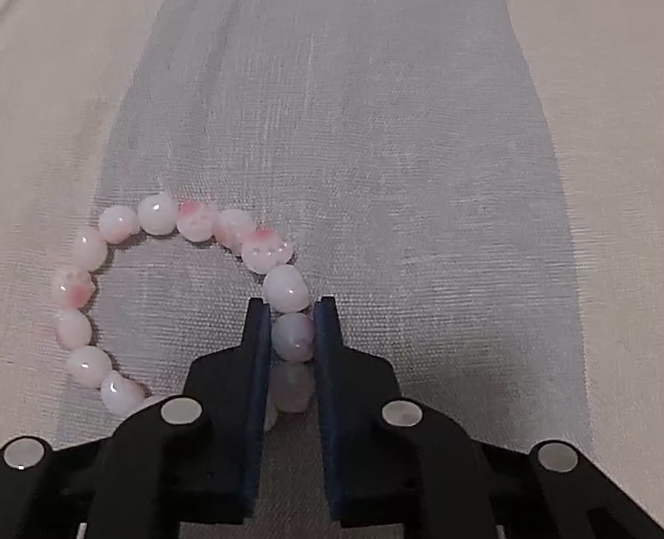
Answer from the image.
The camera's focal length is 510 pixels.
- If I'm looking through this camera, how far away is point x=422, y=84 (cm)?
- I'd say 16.5 cm.
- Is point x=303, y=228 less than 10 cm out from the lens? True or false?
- False
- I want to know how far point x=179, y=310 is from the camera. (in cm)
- That's 13.1 cm.
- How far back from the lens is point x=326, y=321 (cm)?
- Looks like 11.6 cm.
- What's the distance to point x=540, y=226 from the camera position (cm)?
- Approximately 14.6 cm.
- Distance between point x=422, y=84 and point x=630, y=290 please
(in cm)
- The distance is about 9.9 cm.
